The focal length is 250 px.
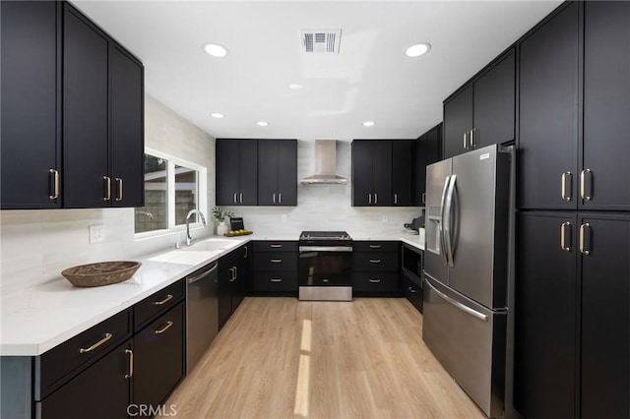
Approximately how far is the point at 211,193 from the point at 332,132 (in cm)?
205

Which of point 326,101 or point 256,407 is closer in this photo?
point 256,407

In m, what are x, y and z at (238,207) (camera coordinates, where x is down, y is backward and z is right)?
(-0.04, -4.20, -1.30)

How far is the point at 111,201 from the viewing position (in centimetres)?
154

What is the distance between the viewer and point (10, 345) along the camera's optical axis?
847mm

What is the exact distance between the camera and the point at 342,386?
189 cm

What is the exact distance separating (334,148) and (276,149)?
93cm

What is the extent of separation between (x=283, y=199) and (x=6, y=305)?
3.03 meters

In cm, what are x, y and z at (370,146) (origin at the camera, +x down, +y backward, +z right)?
(-102, -396, 89)

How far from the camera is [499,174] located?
4.98 feet

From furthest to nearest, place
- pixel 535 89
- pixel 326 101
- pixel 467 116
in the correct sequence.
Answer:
pixel 326 101, pixel 467 116, pixel 535 89

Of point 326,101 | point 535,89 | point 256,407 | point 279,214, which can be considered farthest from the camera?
point 279,214

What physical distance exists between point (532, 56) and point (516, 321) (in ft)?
5.23

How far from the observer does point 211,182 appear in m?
3.80

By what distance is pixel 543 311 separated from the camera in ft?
4.50

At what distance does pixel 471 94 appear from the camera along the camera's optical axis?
6.48ft

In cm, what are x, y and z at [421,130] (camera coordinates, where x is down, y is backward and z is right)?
(-111, -346, 150)

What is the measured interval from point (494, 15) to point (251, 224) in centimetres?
379

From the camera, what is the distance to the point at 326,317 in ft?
9.99

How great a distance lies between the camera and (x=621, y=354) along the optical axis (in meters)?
1.02

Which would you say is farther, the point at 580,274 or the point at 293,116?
the point at 293,116

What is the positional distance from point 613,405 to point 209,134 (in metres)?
4.33

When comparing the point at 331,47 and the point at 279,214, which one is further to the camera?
the point at 279,214
